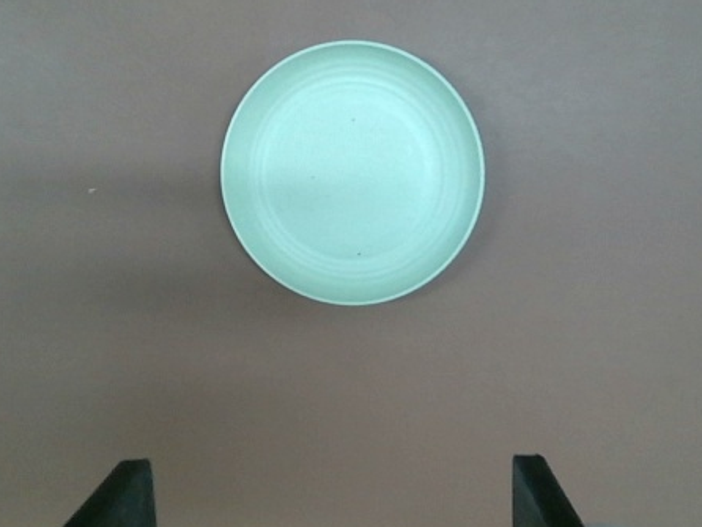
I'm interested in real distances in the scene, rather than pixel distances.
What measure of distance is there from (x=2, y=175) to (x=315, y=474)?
40.7 cm

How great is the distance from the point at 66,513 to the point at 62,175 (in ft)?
1.132

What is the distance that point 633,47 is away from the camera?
0.504 meters

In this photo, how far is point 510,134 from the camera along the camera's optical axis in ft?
1.727

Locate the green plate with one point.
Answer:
(351, 172)

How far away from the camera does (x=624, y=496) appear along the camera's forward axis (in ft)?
1.945

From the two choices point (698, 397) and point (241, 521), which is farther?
point (241, 521)

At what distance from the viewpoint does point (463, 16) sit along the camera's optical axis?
508mm

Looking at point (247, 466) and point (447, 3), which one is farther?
point (247, 466)

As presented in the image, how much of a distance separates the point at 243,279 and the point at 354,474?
0.730ft

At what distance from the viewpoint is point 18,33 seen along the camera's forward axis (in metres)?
0.534

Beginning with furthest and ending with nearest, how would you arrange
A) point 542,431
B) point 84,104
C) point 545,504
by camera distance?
1. point 542,431
2. point 84,104
3. point 545,504

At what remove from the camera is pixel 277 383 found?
58.9cm

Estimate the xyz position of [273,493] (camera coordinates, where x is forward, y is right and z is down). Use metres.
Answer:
(0.615, -0.077, 0.229)

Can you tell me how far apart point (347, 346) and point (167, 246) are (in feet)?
0.626

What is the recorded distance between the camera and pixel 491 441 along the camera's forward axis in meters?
0.589

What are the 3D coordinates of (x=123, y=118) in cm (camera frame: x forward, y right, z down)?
(54.5, -20.2, -12.9)

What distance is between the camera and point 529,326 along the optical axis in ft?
1.844
